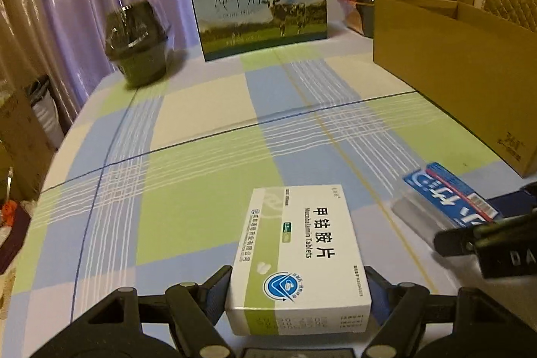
**Does the white box located at (298, 275) have a width below 4 in? Return a boolean.**
True

**Which is it for the carton located at (510, 86) to reach the white box located at (298, 275): farther from the camera, or closer to it?**
closer

**In the photo, is the white box located at (298, 275) right or left of the carton located at (510, 86)?**
left

**Which way, up or down in the image, would the carton located at (510, 86) have to slide to end up at the white box located at (298, 275)?**
down

